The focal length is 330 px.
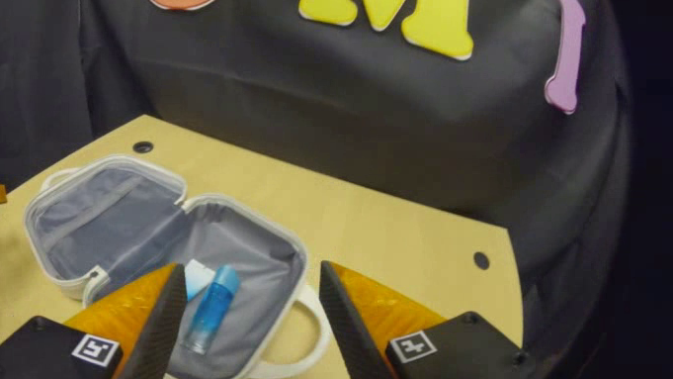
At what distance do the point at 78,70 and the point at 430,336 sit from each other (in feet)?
2.811

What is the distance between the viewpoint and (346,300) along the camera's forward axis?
124mm

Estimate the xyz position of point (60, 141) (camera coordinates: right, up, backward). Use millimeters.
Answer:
(-728, 140, -628)

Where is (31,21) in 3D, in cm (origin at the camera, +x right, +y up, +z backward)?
(-69.1, 45.9, -40.4)

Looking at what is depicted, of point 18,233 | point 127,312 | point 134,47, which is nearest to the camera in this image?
point 127,312

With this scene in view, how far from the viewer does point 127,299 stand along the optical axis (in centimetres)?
10.2

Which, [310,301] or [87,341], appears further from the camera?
[310,301]

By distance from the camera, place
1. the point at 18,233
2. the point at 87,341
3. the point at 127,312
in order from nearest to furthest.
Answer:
the point at 87,341 → the point at 127,312 → the point at 18,233

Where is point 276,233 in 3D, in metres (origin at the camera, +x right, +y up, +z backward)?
(-0.076, -0.064, -0.416)

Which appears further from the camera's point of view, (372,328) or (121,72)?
(121,72)

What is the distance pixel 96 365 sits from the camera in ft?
0.184

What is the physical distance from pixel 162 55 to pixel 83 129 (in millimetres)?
321

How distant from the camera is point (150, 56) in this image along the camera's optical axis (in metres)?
0.583

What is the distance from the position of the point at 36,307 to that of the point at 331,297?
1.381ft

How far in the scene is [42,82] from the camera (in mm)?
515

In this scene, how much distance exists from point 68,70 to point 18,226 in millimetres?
469

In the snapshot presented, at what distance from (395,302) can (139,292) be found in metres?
0.104

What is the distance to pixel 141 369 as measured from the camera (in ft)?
0.238

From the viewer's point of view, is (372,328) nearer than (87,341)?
No

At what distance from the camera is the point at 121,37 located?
53.4 centimetres

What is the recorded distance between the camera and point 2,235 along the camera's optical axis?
11.99 inches

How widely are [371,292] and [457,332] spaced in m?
0.047

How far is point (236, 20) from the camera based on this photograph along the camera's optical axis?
0.580 metres
